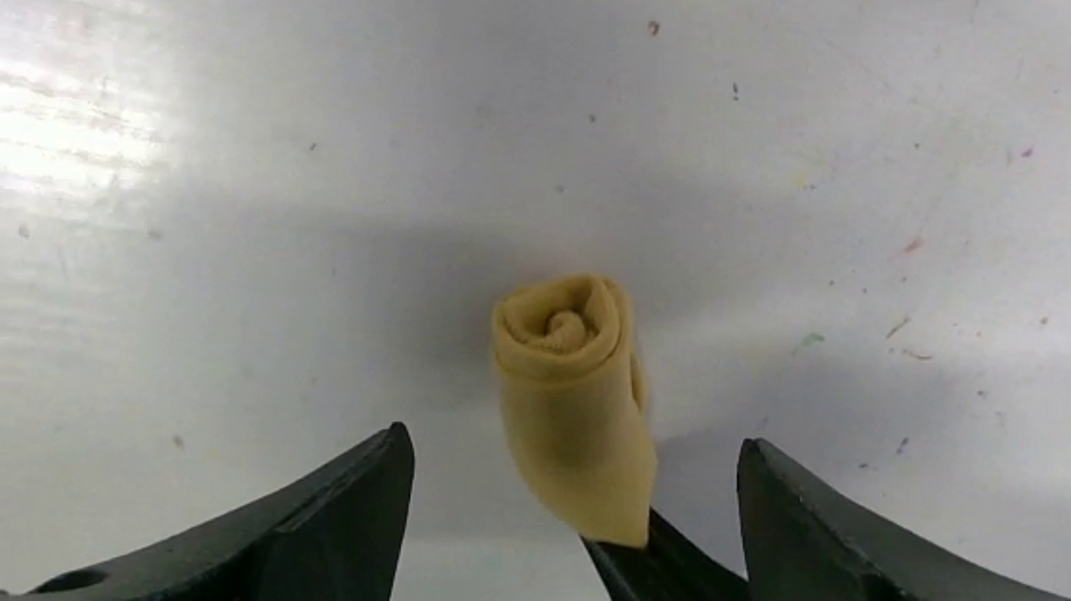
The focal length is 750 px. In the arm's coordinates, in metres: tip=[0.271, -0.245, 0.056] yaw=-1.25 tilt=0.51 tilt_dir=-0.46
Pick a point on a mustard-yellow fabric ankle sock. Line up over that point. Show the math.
Mustard-yellow fabric ankle sock: pixel (571, 376)
Where the gripper would land: (545, 398)
Offset right in the image ≈ 0.006 m
Offset up in the image ≈ 0.005 m
Image right, in the arm's axes = (cos(yaw), sin(yaw)) = (cos(-1.25), sin(-1.25)) = (0.315, -0.949)
Image up, in the arm's axes = (-sin(yaw), cos(yaw)) = (0.949, 0.315)
Move = offset right * image right + offset up * image up = 0.006 * (0.315, -0.949) + 0.005 * (0.949, 0.315) = (0.007, -0.004) m
New position = tip + move = (0.271, -0.245) + (0.007, -0.004) = (0.278, -0.249) m
Length of the move = sqrt(0.007^2 + (-0.004)^2) = 0.008 m
Lined up to begin with (within 0.02 m)? 0.008 < 0.02, so yes
